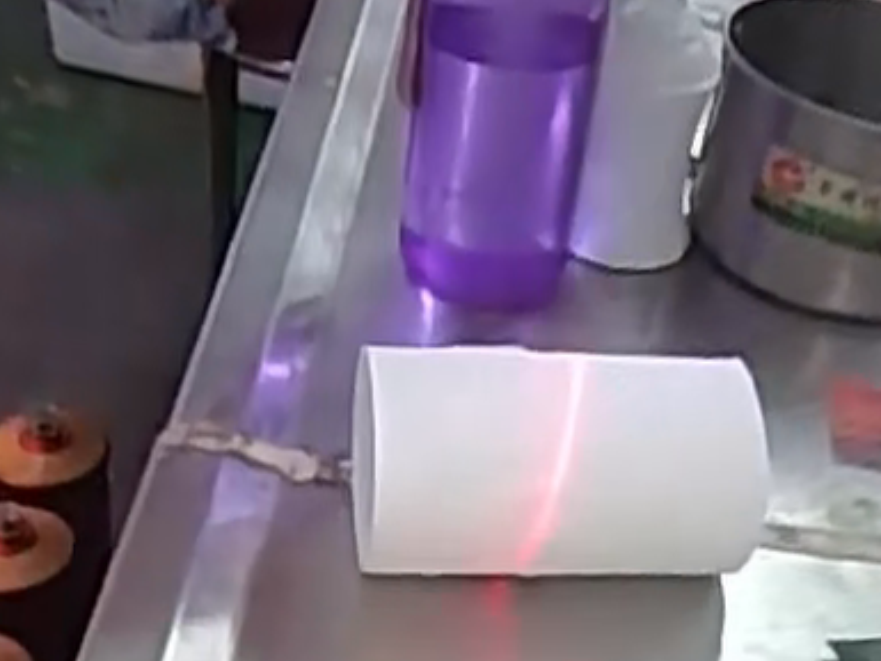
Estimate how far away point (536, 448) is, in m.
0.517
